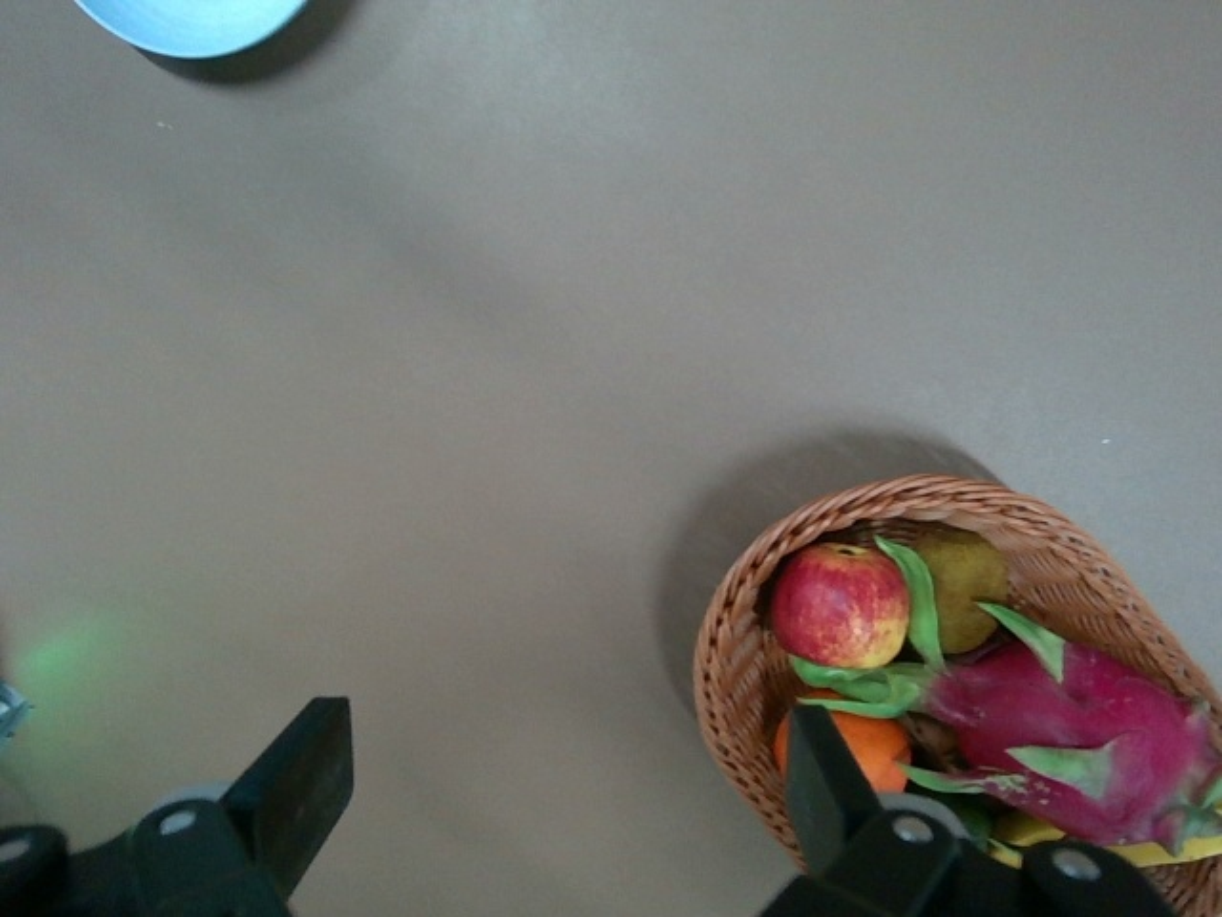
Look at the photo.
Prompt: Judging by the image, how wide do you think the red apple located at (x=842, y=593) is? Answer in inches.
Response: 2.8 in

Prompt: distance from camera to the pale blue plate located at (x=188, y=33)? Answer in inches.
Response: 17.0 in

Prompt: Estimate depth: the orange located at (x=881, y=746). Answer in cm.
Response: 41.0 cm

